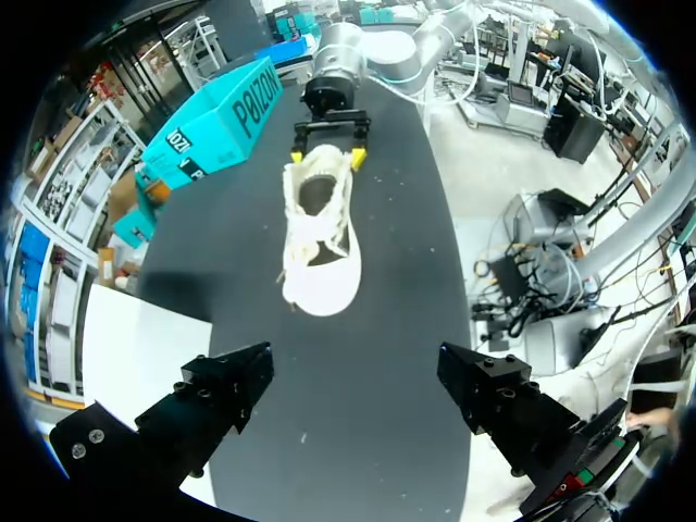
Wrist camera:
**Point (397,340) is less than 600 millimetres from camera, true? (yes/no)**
Yes

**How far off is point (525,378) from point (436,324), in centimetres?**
20.7 centimetres

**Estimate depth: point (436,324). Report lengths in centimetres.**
26.2 centimetres

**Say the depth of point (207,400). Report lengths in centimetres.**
5.1 centimetres

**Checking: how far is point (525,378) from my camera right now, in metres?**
0.060 metres

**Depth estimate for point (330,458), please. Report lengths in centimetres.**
21.2 centimetres

